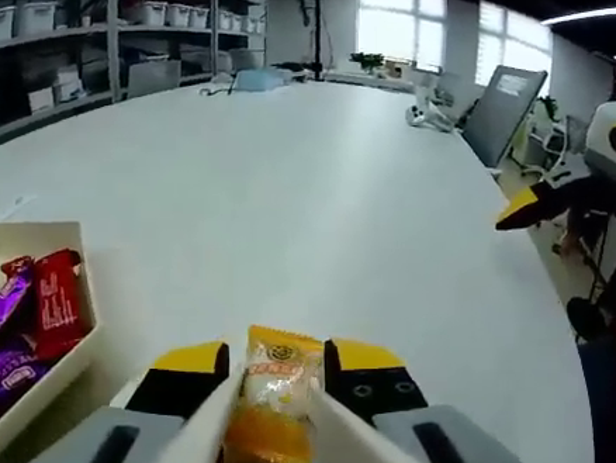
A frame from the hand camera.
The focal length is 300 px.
What is the depth value of point 194,28?

About 7.7 feet

How much distance separates the camera from point 73,56?

About 5.5 feet

Say the depth of the counter at 281,197.

About 1.0 feet

